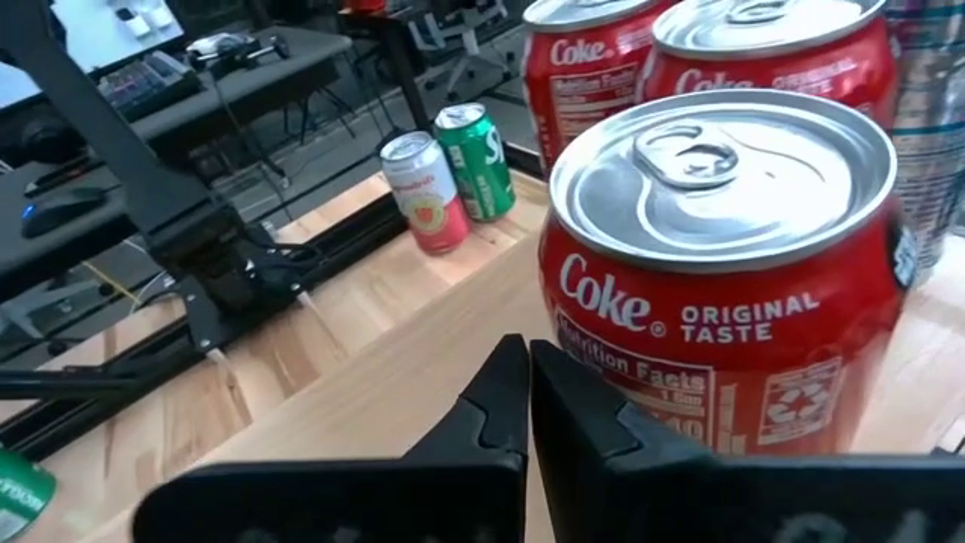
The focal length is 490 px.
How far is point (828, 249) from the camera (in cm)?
7.2
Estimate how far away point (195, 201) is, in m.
0.466
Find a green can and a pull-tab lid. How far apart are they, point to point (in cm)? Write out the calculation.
Green can: at (471, 141), depth ≈ 50.9 cm
Pull-tab lid: at (709, 29), depth ≈ 12.6 cm
Difference in the image plane ≈ 10.6 cm
Depth difference = 50.9 − 12.6 = 38.3 cm
Straight-line distance = √(difference in the image plane² + depth difference²) = √(10.6² + 38.3²) = 39.7 cm
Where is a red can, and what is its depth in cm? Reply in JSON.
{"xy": [802, 46], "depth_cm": 11.2}
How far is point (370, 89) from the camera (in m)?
3.411
